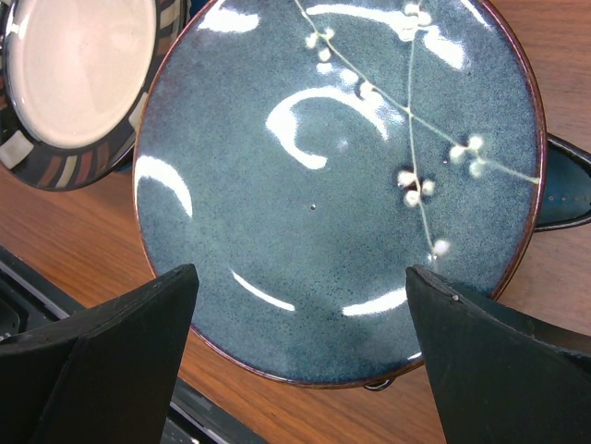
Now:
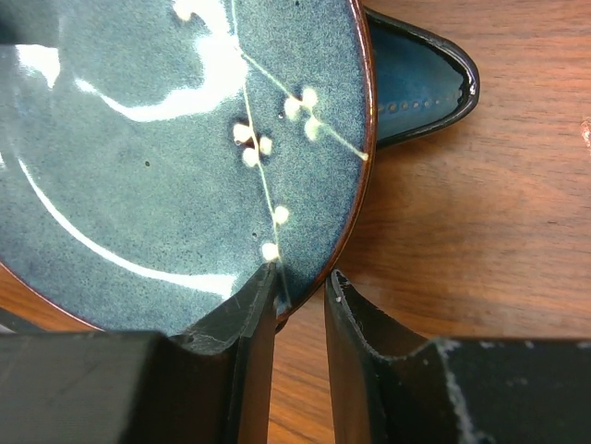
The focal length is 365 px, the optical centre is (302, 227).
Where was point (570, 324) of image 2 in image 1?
out of view
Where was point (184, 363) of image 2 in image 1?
on the gripper
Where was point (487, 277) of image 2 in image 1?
hidden
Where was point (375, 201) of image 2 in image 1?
hidden
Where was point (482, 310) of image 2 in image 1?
hidden
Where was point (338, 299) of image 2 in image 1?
on the gripper
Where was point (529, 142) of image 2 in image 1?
out of view
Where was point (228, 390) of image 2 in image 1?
on the gripper
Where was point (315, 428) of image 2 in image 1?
out of view
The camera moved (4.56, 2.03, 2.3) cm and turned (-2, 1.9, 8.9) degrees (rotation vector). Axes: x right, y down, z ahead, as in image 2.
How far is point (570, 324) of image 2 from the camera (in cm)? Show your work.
Same point in image 1: out of view, so can't triangulate
Estimated depth ≈ 15.0 cm
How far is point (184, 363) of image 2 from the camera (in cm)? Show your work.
Same point in image 1: it moves with the camera, so can't triangulate
Estimated depth ≈ 4.3 cm
